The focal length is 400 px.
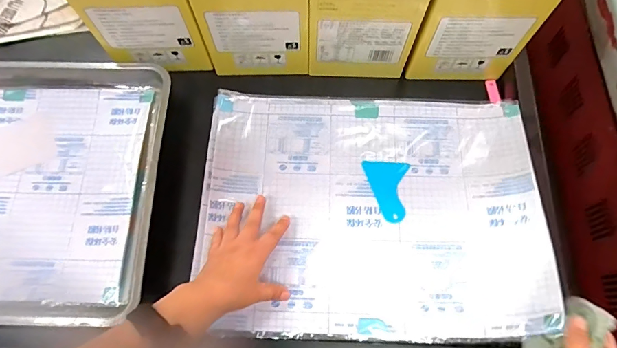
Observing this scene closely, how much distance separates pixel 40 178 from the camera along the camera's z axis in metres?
0.617

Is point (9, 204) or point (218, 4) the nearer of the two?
point (218, 4)

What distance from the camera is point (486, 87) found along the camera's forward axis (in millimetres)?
672

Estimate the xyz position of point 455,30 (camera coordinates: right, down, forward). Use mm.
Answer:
(206, -202, 560)

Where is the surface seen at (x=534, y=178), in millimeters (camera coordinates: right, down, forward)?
(310, 6, 546)

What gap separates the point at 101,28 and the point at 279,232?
38.6cm

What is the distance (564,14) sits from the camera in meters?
1.227

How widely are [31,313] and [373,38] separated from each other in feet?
1.996

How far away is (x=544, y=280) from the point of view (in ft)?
1.594

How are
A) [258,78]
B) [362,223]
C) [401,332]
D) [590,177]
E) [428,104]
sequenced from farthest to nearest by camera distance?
[590,177] → [258,78] → [428,104] → [362,223] → [401,332]

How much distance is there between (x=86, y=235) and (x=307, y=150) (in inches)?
13.85

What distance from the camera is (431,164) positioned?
596 millimetres

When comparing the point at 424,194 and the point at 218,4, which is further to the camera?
the point at 424,194

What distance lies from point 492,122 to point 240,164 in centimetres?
38.7

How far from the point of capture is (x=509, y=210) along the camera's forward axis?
0.547 meters

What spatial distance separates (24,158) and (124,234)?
213 mm

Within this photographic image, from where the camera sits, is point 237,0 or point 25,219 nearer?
point 237,0

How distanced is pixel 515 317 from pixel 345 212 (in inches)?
9.77

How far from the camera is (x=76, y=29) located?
27.73 inches

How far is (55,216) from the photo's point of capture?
0.596m

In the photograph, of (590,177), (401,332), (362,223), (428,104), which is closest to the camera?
(401,332)

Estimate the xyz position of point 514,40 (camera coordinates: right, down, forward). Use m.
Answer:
(0.301, -0.195, 0.583)

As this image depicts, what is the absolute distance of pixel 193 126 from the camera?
672 millimetres
